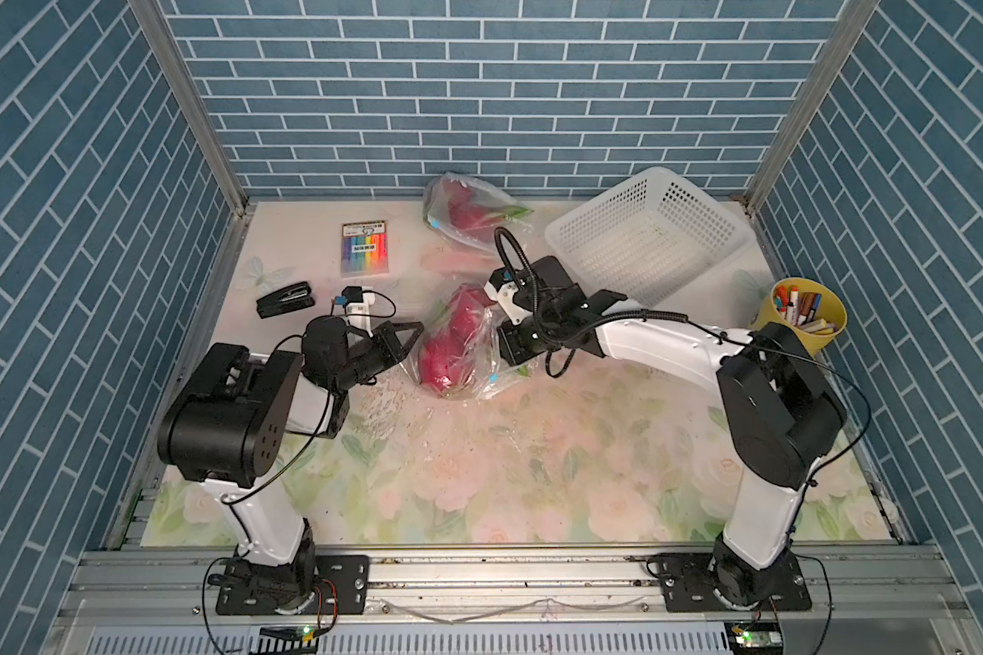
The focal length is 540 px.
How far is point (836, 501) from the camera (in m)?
0.833
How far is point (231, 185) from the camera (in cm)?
120.8
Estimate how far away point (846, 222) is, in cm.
97.4
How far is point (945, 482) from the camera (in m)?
0.769
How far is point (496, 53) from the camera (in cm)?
98.9
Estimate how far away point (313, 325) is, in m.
0.778
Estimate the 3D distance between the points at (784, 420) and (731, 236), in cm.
64.8
